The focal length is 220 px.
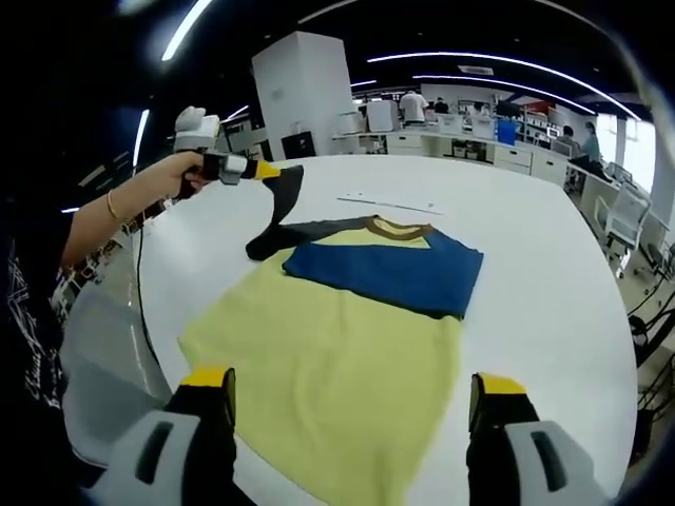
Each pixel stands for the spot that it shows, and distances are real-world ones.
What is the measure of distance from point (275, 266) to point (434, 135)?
227.0cm

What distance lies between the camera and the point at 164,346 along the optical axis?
0.876 ft

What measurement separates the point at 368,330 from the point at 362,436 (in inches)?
4.77

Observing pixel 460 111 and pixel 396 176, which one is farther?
pixel 460 111

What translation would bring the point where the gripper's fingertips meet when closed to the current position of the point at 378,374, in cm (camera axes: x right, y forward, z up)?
(2.0, 7.8, -5.1)

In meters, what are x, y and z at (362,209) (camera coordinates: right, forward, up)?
(0.036, 0.514, 0.142)

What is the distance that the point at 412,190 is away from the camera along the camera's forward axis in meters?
0.572

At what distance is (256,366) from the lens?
23.1 centimetres

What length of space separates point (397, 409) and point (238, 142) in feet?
20.908

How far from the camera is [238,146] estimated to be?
470.7 cm

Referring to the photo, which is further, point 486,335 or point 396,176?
point 396,176

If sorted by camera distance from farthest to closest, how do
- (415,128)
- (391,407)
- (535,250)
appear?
1. (415,128)
2. (535,250)
3. (391,407)

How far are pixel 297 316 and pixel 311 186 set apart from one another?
58.0cm

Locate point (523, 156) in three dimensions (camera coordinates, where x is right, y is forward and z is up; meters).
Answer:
(1.636, 1.377, 1.046)

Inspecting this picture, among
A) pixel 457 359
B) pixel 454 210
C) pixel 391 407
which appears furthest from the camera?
pixel 454 210

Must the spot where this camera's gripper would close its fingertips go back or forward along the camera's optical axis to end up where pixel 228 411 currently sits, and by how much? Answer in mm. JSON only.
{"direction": "back", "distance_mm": 58}

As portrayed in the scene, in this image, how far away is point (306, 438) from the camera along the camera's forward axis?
0.534 feet

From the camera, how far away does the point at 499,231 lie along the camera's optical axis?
367mm

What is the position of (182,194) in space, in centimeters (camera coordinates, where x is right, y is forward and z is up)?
(-23.7, 24.3, 10.8)

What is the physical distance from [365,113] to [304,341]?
2.847 meters

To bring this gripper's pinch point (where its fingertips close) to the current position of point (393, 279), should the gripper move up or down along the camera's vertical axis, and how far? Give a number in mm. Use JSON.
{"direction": "up", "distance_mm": 40}

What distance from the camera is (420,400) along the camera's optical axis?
17.6 cm

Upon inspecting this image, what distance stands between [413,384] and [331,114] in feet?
11.163

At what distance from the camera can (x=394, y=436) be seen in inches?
6.05

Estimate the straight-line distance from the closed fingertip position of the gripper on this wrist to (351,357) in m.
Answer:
0.105

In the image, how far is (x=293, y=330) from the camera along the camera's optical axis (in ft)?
0.869

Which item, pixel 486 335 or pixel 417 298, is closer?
pixel 486 335
